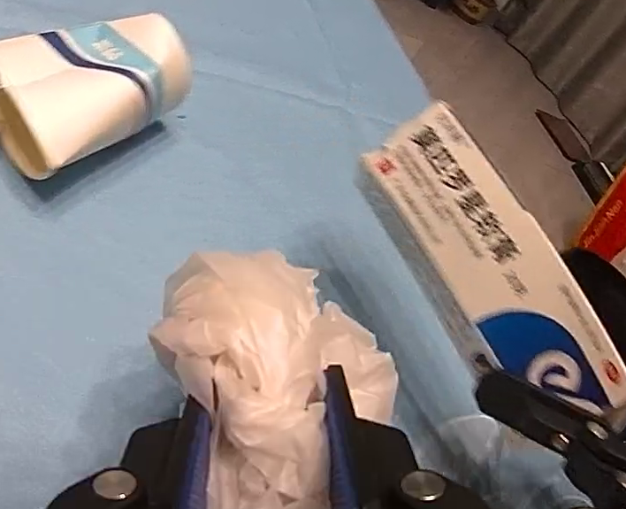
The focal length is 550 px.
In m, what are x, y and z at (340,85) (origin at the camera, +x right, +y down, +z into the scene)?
(0.021, -0.121, 0.378)

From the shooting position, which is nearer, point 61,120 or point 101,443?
point 101,443

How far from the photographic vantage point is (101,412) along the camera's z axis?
168 millimetres

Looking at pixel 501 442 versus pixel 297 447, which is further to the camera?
pixel 501 442

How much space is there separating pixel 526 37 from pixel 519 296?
2.721 m

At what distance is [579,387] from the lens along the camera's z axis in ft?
0.593

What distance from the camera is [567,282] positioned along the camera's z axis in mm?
182

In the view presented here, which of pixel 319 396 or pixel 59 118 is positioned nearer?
pixel 319 396

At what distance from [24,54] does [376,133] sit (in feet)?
0.763

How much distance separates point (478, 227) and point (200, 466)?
5.80 inches

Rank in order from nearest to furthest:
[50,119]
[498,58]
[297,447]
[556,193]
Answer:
[297,447], [50,119], [556,193], [498,58]

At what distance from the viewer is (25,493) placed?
13.9cm

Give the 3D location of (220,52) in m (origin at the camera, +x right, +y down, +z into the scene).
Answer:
(-0.058, -0.129, 0.329)

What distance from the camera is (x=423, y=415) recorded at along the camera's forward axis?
23.9cm

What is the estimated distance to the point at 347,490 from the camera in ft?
0.265

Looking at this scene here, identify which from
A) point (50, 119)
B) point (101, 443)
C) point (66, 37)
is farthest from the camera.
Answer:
point (66, 37)

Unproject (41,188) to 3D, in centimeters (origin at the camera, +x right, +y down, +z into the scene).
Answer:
(-11.2, -2.8, 20.5)

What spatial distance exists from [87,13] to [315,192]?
17.8cm

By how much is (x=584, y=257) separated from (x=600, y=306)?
0.233ft

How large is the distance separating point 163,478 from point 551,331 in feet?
0.505

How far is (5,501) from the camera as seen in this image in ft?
0.439

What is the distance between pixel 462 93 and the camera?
168.2 cm

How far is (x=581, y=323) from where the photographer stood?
180 millimetres
